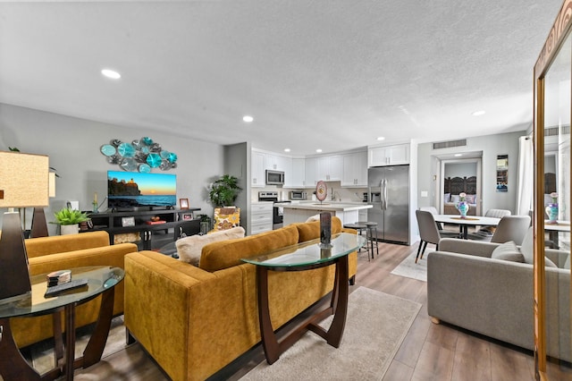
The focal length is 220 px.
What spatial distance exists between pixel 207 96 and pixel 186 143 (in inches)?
101

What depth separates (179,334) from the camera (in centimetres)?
120

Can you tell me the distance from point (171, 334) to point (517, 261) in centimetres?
251

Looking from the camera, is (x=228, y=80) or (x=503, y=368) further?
(x=228, y=80)

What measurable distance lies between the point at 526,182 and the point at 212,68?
5358 mm

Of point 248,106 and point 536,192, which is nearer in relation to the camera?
point 536,192

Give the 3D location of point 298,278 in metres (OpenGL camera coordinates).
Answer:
(0.11, -0.76, -1.94)

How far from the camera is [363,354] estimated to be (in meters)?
1.63

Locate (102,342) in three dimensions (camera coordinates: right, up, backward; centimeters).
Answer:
(-127, -105, -154)

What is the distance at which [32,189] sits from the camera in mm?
1226

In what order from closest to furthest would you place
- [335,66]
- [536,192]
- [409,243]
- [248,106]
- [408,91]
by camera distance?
[536,192], [335,66], [408,91], [248,106], [409,243]

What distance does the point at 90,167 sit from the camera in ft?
12.4

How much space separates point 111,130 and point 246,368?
4.39m

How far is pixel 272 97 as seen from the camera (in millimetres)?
2773

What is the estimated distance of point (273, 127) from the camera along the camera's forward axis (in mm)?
4094

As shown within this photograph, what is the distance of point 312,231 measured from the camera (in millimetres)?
2219

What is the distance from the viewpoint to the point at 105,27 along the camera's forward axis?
1600mm

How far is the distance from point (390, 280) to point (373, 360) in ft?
5.21

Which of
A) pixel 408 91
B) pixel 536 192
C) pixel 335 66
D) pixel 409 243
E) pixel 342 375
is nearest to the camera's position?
pixel 536 192

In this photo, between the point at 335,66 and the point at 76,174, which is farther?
the point at 76,174

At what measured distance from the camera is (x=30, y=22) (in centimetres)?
156

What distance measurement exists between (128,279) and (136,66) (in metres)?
1.90

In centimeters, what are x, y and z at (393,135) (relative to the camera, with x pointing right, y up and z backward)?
(221, 113, -459)
